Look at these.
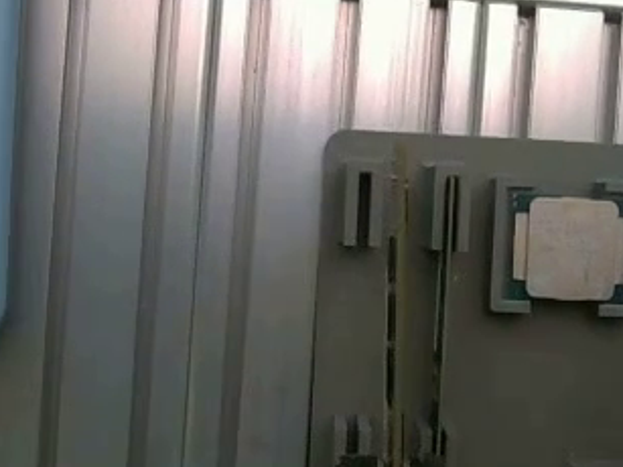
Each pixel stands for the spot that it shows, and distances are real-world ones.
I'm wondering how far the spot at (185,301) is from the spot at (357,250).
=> 7.9 cm.
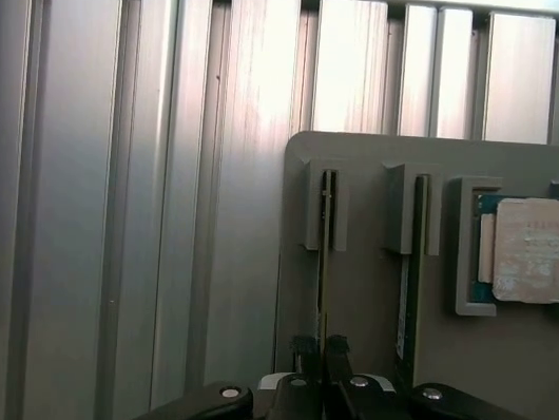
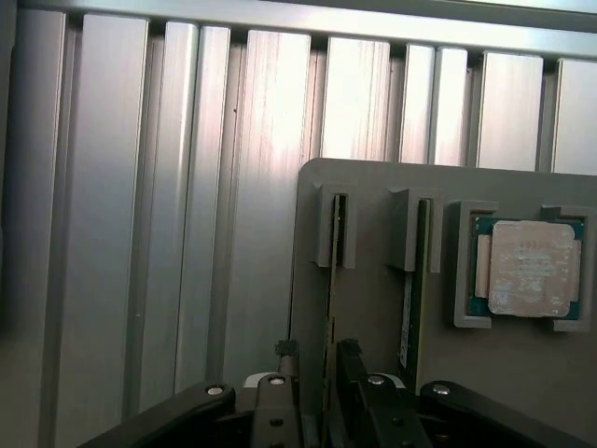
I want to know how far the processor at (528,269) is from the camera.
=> 16.5 cm.
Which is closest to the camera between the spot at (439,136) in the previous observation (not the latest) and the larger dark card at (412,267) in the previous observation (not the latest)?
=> The larger dark card at (412,267) in the previous observation (not the latest).
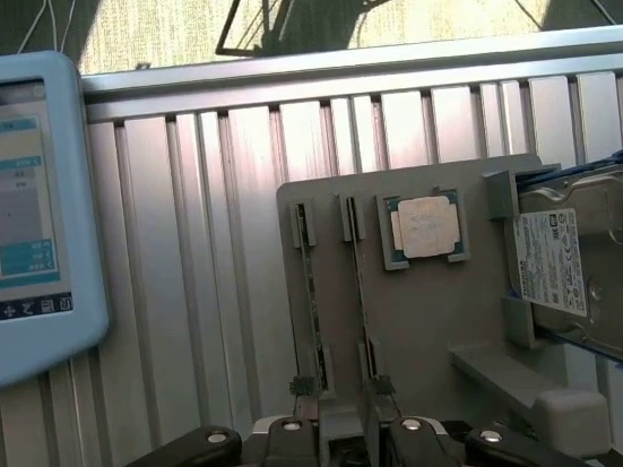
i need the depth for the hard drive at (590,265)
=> 23.7 cm.
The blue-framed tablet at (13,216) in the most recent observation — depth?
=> 31.0 cm.
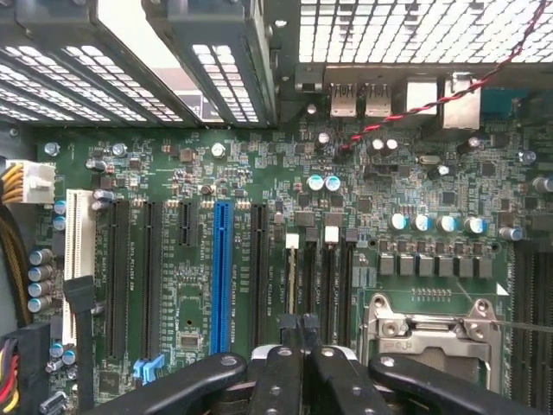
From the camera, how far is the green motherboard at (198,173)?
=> 19.6 cm.
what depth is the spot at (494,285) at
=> 18.5 cm.
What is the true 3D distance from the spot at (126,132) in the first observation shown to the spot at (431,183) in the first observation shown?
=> 13.5 cm.
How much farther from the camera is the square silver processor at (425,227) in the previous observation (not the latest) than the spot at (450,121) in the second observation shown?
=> 13.8 cm.
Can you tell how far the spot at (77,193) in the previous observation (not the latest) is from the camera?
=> 30.8 cm.
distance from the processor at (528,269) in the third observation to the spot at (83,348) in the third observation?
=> 21.2 cm.
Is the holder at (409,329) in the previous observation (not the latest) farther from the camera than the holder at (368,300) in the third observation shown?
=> Yep.
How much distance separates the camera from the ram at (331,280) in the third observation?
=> 15.4 cm.
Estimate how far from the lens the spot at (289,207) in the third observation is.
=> 18.0 cm.
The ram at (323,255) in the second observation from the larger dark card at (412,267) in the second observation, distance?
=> 3.6 cm.
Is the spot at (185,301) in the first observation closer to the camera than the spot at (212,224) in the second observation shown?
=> Nope.
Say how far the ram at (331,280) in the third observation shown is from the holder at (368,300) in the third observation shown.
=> 3.2 cm.
